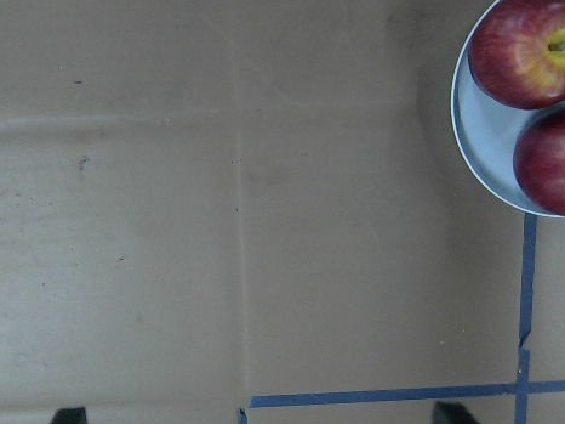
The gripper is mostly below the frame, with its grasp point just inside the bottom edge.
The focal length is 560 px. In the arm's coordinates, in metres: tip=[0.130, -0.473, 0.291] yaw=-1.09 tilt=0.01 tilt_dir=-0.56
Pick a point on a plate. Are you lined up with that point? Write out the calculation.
Plate: pixel (488, 126)
Where the gripper would land: (229, 252)
Offset right in the picture ≈ 0.201 m
Offset up in the picture ≈ 0.095 m
Picture right, in the arm's axes = (cos(yaw), sin(yaw)) = (cos(-1.09), sin(-1.09)) = (0.462, -0.887)
Picture up, in the arm's axes = (-sin(yaw), cos(yaw)) = (0.887, 0.462)
Move = offset right · picture right + offset up · picture up = 0.201 · (0.462, -0.887) + 0.095 · (0.887, 0.462) = (0.177, -0.134) m
Goal = tip + move = (0.130, -0.473) + (0.177, -0.134) = (0.307, -0.607) m
Distance to move = √(0.177² + (-0.134)²) = 0.222 m
Lined up (within 0.02 m)? 0.222 ≥ 0.02, so no
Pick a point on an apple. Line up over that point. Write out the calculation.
Apple: pixel (534, 47)
Where the gripper would land: (229, 252)
Offset right in the picture ≈ 0.194 m
Offset up in the picture ≈ 0.141 m
Picture right, in the arm's axes = (cos(yaw), sin(yaw)) = (cos(-1.09), sin(-1.09)) = (0.462, -0.887)
Picture up, in the arm's axes = (-sin(yaw), cos(yaw)) = (0.887, 0.462)
Move = offset right · picture right + offset up · picture up = 0.194 · (0.462, -0.887) + 0.141 · (0.887, 0.462) = (0.215, -0.107) m
Goal = tip + move = (0.130, -0.473) + (0.215, -0.107) = (0.345, -0.580) m
Distance to move = √(0.215² + (-0.107)²) = 0.240 m
Lined up already (within 0.02 m)? 0.240 ≥ 0.02, so no
